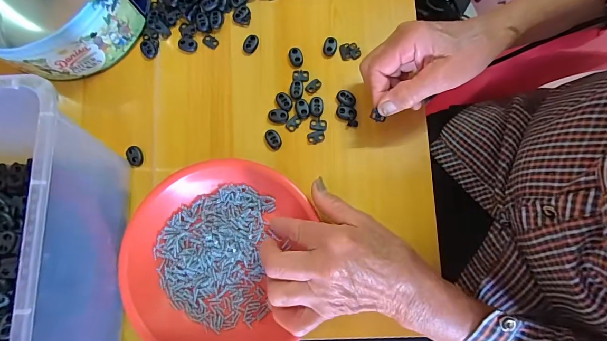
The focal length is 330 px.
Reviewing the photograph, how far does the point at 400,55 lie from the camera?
293 mm

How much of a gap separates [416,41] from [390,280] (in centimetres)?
20.3

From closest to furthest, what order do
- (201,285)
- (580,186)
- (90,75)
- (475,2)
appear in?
(580,186), (201,285), (90,75), (475,2)

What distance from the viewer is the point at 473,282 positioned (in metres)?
0.396

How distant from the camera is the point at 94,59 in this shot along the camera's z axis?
351mm

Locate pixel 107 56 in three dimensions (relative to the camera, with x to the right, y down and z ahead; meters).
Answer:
(-0.214, -0.125, 0.361)

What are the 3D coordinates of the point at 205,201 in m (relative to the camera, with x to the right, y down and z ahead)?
(-0.102, 0.032, 0.343)

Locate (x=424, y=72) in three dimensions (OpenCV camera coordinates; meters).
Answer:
(0.108, -0.087, 0.294)

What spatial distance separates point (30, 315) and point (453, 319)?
29.4 cm

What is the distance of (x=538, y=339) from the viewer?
0.898 ft

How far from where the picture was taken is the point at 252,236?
337 millimetres

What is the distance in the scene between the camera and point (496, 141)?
15.54 inches

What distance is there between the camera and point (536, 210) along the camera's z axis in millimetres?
301

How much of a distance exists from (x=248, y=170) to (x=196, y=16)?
192mm

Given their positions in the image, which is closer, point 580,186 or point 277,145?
point 580,186

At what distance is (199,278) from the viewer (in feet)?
1.080

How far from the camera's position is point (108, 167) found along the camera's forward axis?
341 millimetres

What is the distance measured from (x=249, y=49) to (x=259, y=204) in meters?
0.176

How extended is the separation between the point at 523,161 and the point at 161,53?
403mm

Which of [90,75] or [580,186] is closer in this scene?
[580,186]

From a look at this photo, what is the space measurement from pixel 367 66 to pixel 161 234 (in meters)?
0.267

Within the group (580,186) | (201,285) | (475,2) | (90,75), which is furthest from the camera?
(475,2)

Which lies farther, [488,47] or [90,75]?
[90,75]
